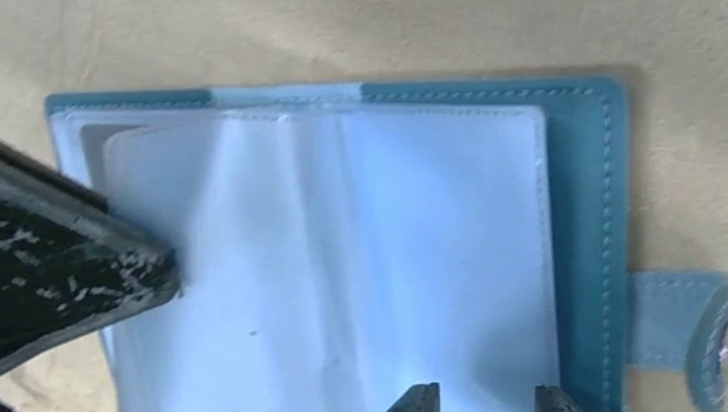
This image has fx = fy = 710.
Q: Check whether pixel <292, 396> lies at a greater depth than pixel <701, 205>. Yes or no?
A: yes
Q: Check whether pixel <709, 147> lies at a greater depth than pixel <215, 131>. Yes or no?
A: no
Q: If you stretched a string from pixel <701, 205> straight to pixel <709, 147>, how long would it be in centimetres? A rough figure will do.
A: 1
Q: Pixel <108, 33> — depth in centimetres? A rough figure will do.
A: 20
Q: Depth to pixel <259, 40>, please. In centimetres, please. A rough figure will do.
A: 18
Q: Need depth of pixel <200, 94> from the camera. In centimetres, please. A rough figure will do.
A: 19
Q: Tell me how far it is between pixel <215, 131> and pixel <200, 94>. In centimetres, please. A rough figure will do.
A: 2
